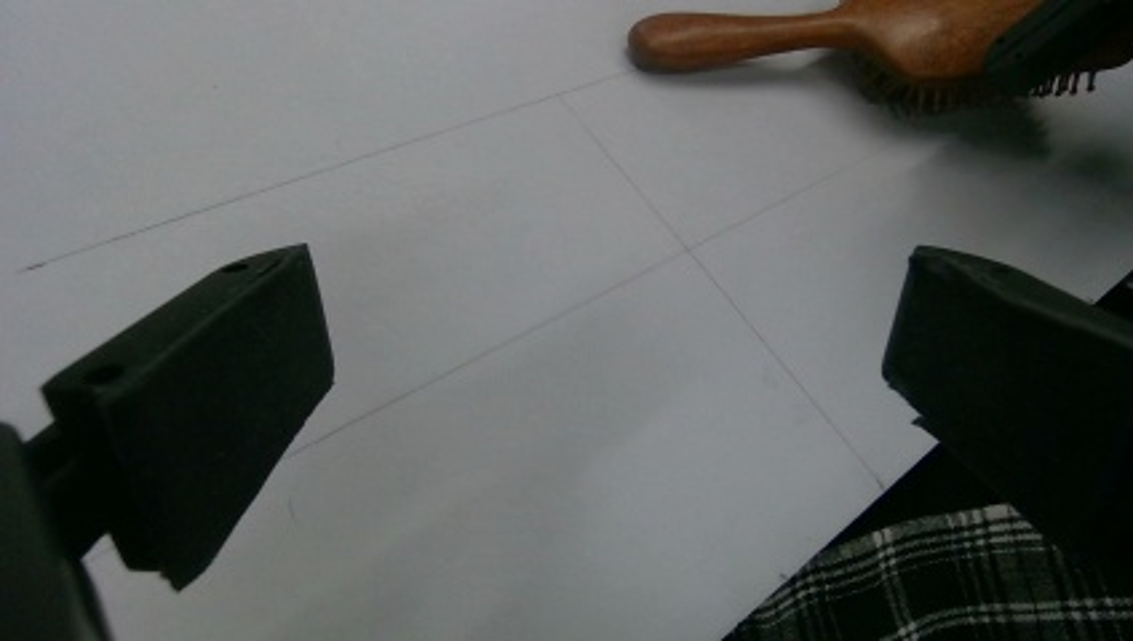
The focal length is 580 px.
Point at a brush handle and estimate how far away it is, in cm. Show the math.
Position in the image: (677, 41)
Opposite edges: (629, 43), (848, 39)
Apparent span = √((848 − 629)² + (43 − 39)²) = 219 px
True span ≈ 10.3 cm
Distance = focal length × true span ÷ apparent span = 580 × 10.3 ÷ 219 = 27.3 cm
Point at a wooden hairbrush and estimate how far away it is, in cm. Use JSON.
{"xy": [955, 54], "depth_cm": 25.7}
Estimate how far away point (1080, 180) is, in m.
0.293
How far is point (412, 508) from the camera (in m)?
0.163
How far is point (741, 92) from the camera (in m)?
0.278
